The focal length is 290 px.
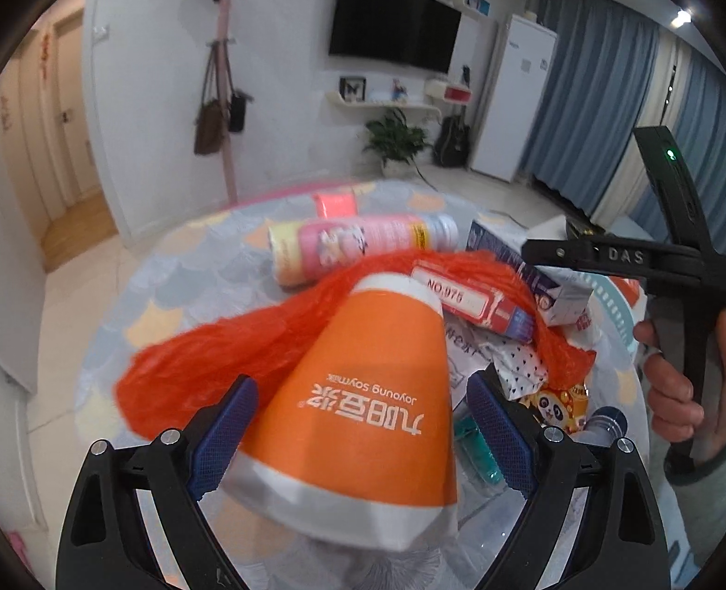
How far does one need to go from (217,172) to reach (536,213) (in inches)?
99.32

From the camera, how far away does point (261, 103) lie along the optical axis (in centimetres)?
125.8

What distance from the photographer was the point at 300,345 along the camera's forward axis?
0.463 ft

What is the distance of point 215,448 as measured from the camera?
0.069 metres

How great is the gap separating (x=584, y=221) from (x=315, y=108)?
2.682 metres

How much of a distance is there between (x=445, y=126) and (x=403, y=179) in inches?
30.37

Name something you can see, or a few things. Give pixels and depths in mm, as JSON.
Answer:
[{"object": "orange paper cup", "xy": [372, 400], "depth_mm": 103}, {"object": "orange plastic bag", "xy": [200, 358], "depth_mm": 107}]

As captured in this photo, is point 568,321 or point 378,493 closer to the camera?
point 378,493

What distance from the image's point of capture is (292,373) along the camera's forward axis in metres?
0.122

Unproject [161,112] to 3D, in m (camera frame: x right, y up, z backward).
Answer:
(-1.003, 0.916, -0.934)

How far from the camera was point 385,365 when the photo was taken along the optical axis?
0.372 ft

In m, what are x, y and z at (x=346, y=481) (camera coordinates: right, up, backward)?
(-0.006, -0.064, -0.083)

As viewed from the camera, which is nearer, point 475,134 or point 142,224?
point 142,224

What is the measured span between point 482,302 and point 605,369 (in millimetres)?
236

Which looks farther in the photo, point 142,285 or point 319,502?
point 142,285

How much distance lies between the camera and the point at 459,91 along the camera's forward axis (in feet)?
6.002

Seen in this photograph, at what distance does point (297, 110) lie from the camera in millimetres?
1417

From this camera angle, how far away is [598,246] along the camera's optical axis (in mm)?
119
